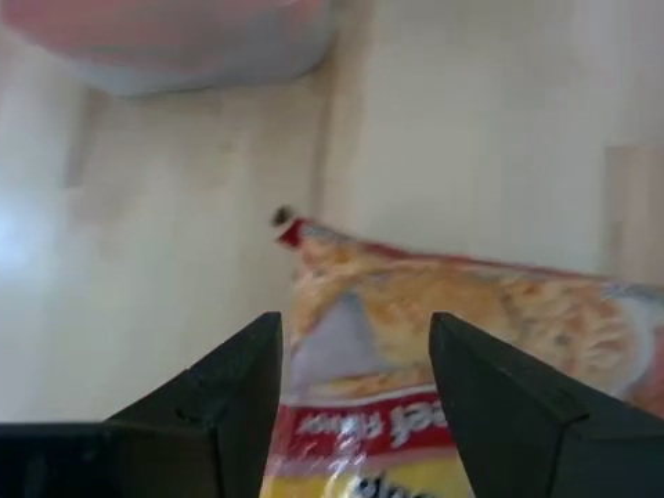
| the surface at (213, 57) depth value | 17.2 centimetres. |
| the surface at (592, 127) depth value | 16.3 centimetres. |
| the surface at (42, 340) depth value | 18.2 centimetres. |
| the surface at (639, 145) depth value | 15.9 centimetres. |
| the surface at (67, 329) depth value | 18.1 centimetres. |
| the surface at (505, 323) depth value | 13.1 centimetres. |
